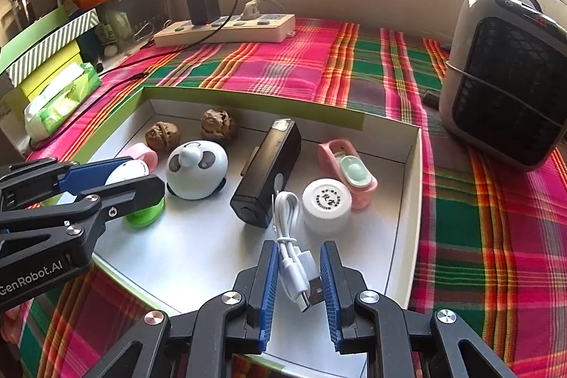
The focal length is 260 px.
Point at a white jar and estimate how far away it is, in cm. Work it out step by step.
Pixel: (326, 206)
Edges: (302, 208), (351, 208)
Size in the image = 351 - 302 = 49 px
Real size ~ 2.6 cm
Depth = focal length * real size / size in the image = 260 * 2.6 / 49 = 13.8 cm
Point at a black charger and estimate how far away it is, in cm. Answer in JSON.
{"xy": [202, 6], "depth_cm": 32.2}
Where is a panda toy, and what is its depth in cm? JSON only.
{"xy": [197, 170], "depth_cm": 15.4}
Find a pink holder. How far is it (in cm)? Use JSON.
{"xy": [346, 171], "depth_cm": 14.2}
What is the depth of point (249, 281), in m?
0.09
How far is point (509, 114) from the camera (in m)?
0.14
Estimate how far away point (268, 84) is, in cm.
24.7
